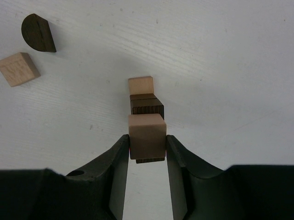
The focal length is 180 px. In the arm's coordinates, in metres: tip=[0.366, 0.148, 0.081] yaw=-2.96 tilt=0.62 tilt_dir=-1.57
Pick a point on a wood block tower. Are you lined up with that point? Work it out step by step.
Wood block tower: pixel (146, 105)
Where the gripper would land, going straight down: (148, 134)
Offset right in the picture ≈ 0.000 m
Offset up in the picture ≈ 0.018 m
Picture right, in the arm's axes = (cos(yaw), sin(yaw)) = (cos(-2.96), sin(-2.96)) = (-0.984, -0.181)
Picture up, in the arm's axes = (-sin(yaw), cos(yaw)) = (0.181, -0.984)
Move = offset right * picture right + offset up * picture up = 0.000 * (-0.984, -0.181) + 0.018 * (0.181, -0.984) = (0.003, -0.018) m
Target = tip + move = (0.366, 0.148) + (0.003, -0.018) = (0.369, 0.130) m
Length of the move = sqrt(0.003^2 + (-0.018)^2) = 0.018 m
Lined up (within 0.02 m)? 0.018 < 0.02, so yes
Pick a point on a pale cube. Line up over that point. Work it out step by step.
Pale cube: pixel (147, 131)
Where the gripper would land, going straight down: (148, 134)
Offset right in the picture ≈ -0.002 m
Offset up in the picture ≈ 0.006 m
Picture right, in the arm's axes = (cos(yaw), sin(yaw)) = (cos(-2.96), sin(-2.96)) = (-0.984, -0.181)
Picture up, in the arm's axes = (-sin(yaw), cos(yaw)) = (0.181, -0.984)
Move = offset right * picture right + offset up * picture up = -0.002 * (-0.984, -0.181) + 0.006 * (0.181, -0.984) = (0.003, -0.006) m
Target = tip + move = (0.366, 0.148) + (0.003, -0.006) = (0.369, 0.142) m
Length of the move = sqrt(0.003^2 + (-0.006)^2) = 0.007 m
Lined up before the move (within 0.02 m)? 0.007 < 0.02, so yes
